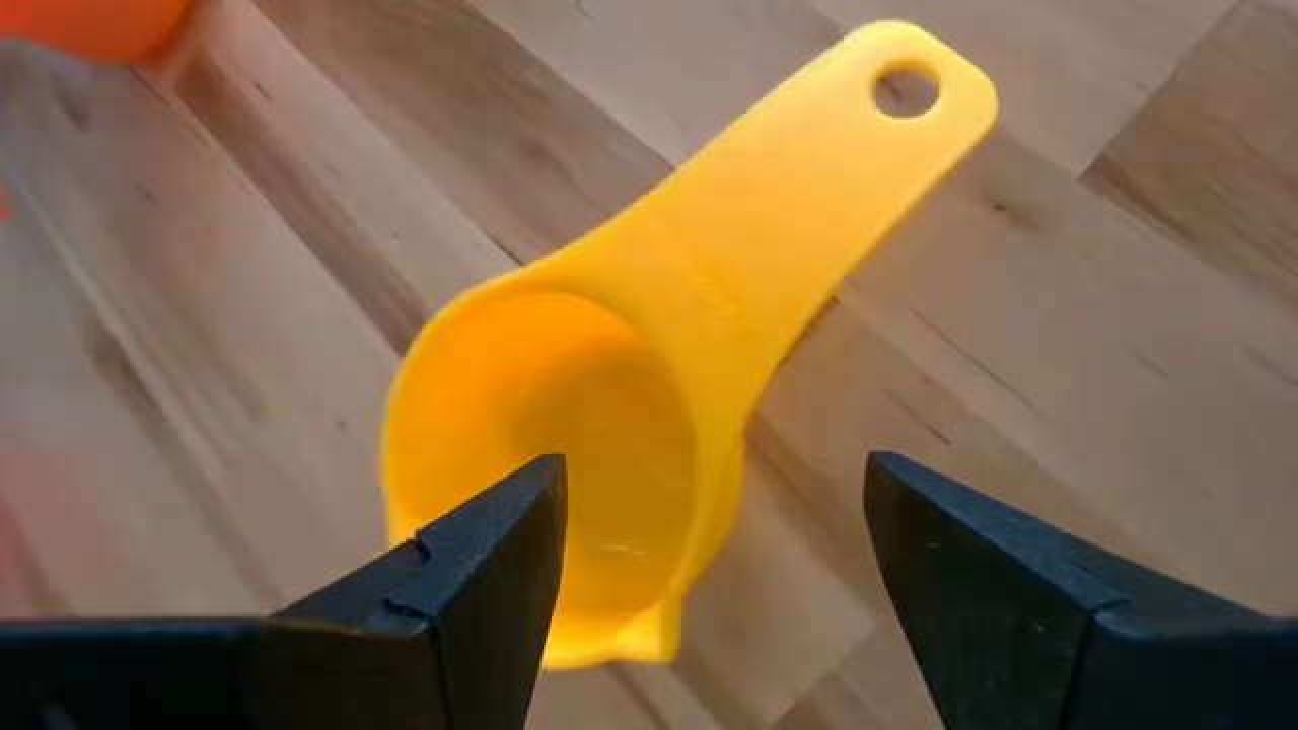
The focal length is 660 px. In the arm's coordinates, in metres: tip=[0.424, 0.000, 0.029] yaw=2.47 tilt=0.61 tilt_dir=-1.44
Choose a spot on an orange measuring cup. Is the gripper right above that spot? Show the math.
Orange measuring cup: at (597, 361)
Where the gripper would land: (725, 478)
Error right in the image ~ -0.041 m
Error up in the image ~ 0.022 m
Image right, in the arm's axes = (cos(yaw), sin(yaw)) = (cos(2.47), sin(2.47)) = (-0.783, 0.622)
Image up, in the arm's axes = (-sin(yaw), cos(yaw)) = (-0.622, -0.783)
Move = error right * image right + error up * image up = -0.041 * (-0.783, 0.622) + 0.022 * (-0.622, -0.783) = (0.018, -0.043) m
New position = tip + move = (0.424, 0.000) + (0.018, -0.043) = (0.442, -0.043) m
Distance to move = sqrt(0.018**2 + (-0.043)**2) = 0.047 m
Lined up (within 0.02 m)? 0.047 >= 0.02, so no
